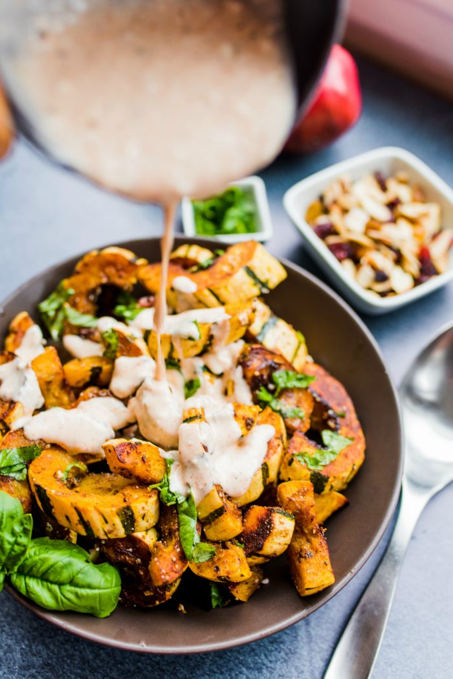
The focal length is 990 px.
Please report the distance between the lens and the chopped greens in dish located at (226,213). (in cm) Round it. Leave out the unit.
70
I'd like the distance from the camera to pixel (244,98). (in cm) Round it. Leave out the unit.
44
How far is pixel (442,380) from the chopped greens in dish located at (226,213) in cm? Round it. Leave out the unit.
20
